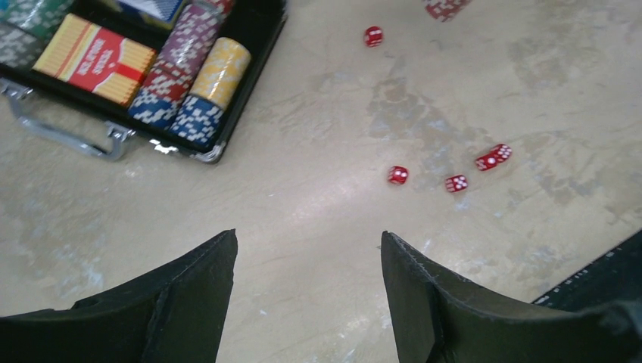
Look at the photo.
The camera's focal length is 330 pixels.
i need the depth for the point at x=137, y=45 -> Approx. 33 cm.
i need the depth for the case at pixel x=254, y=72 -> Approx. 35 cm.
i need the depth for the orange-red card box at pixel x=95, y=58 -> Approx. 32 cm.
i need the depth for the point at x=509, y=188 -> Approx. 40 cm.
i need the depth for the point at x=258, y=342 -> Approx. 33 cm.
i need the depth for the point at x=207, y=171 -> Approx. 35 cm.
